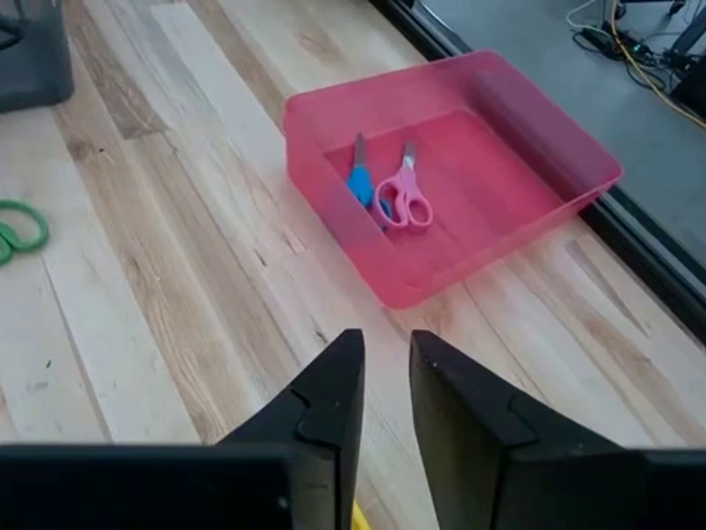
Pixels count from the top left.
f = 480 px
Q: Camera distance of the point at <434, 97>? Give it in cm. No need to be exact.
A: 49 centimeters
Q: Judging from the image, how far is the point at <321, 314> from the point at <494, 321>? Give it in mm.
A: 144 millimeters
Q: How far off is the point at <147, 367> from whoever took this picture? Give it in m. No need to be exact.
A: 0.31 meters
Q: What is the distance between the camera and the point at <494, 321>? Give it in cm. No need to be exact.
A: 39 centimeters
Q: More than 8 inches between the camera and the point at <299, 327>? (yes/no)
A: yes
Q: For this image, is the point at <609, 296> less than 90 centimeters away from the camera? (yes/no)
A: yes
